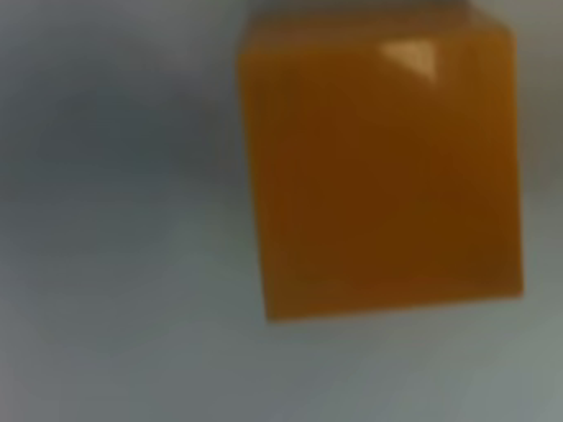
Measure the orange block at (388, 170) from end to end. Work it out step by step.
Physical span ≈ 4.9 cm
Edges: (372, 15), (402, 305)
Apparent span = √((402 - 372)² + (305 - 15)²) = 292 px
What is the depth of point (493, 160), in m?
0.147
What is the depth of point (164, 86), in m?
0.180
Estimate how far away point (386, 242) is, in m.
0.150
